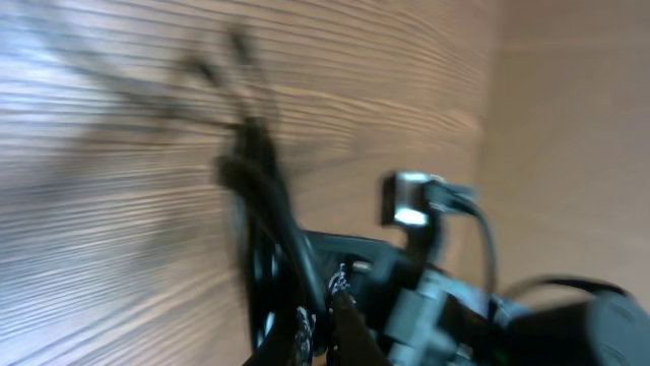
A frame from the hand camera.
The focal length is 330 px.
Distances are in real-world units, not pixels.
How far is pixel (79, 337) to pixel (606, 252)?
Answer: 87.7cm
Is it pixel (90, 203) or pixel (606, 252) that's closer to the camera?
Answer: pixel (90, 203)
distance camera pixel (613, 66)
Answer: 63.2cm
Depth estimate for pixel (275, 111), please.
Answer: 31.1cm
Say how far pixel (155, 247) is from pixel (123, 251).
Answer: 2.2cm
How far is pixel (79, 337) from me, looking through this camera?
Answer: 22.0cm
Is pixel (123, 251) less than 40cm out from the lens? Yes or no?
Answer: yes
